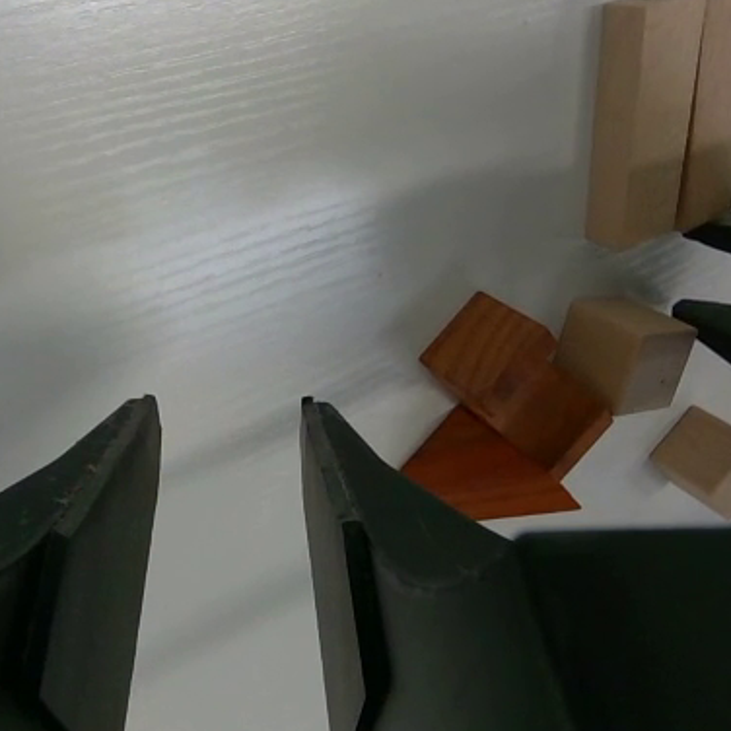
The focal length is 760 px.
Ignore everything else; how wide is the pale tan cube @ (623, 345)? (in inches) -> around 1.6 in
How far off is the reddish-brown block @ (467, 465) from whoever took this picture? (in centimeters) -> around 24.5 cm
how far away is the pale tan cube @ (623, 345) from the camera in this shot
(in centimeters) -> around 24.7 cm
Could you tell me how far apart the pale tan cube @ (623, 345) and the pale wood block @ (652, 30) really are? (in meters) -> around 0.096 m
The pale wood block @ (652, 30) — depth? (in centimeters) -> around 21.1 cm
